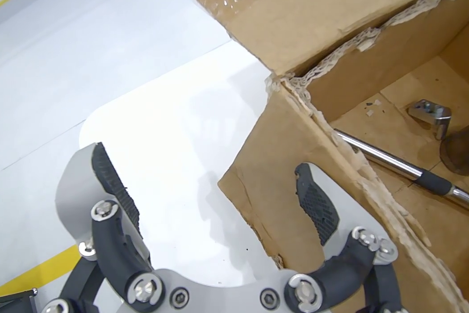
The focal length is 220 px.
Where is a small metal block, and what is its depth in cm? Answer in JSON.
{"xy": [431, 115], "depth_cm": 23.5}
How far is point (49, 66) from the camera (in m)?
1.319
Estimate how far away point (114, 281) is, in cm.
6.6
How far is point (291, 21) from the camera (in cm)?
13.0
